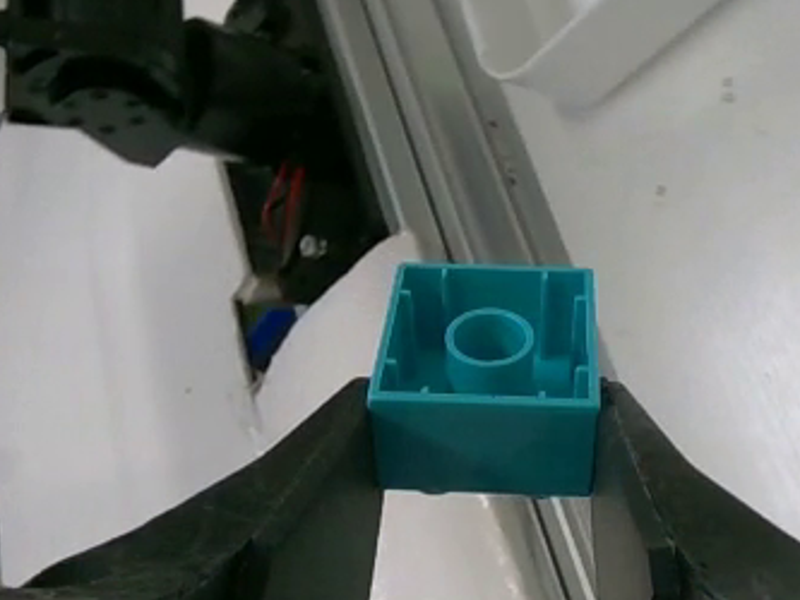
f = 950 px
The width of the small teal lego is 32 mm.
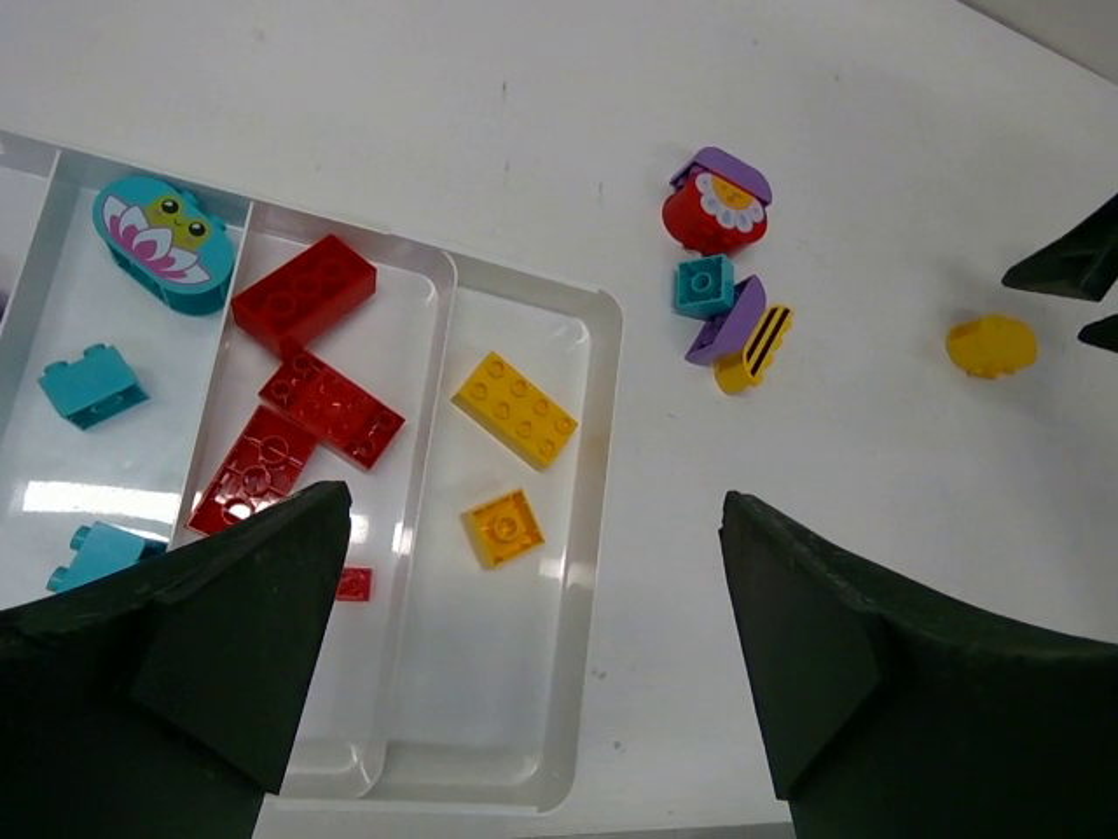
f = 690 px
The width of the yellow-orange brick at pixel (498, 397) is 33 mm.
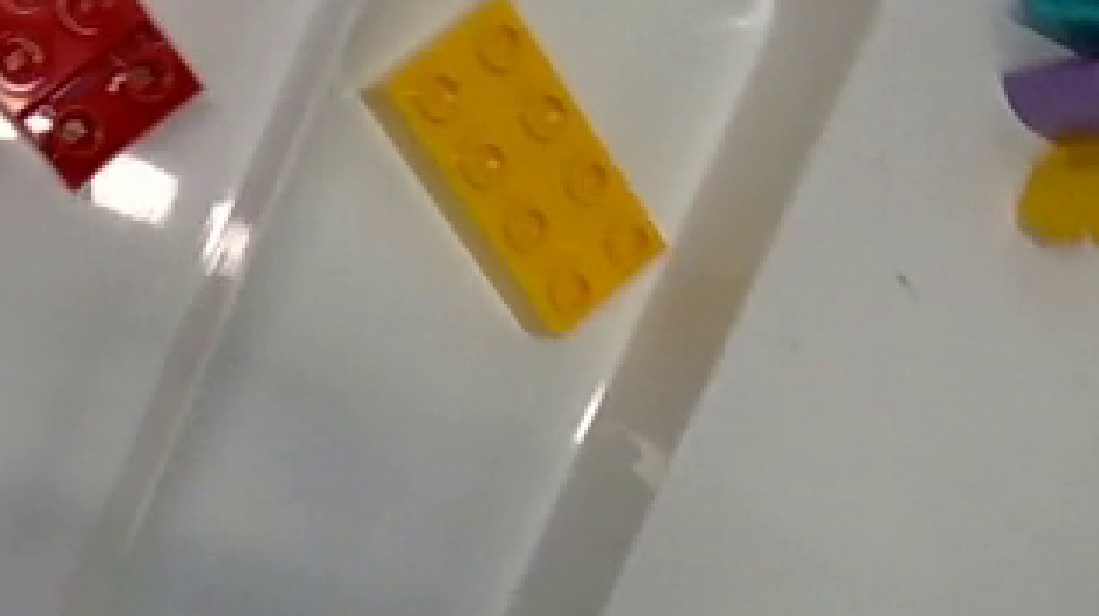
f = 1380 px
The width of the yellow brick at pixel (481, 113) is 34 mm.
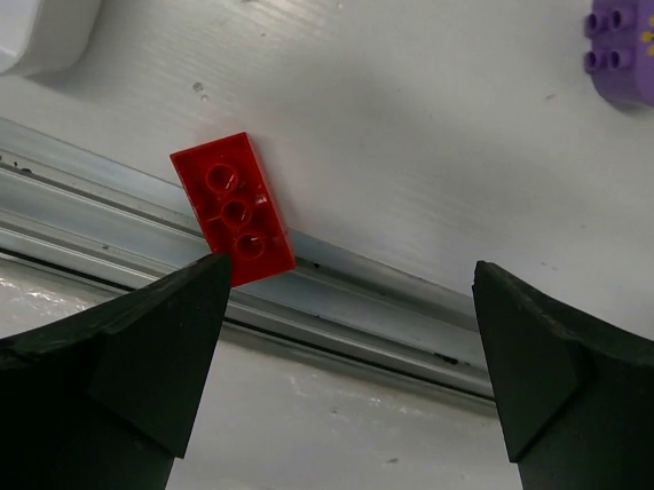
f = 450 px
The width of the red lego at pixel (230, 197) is 33 mm.
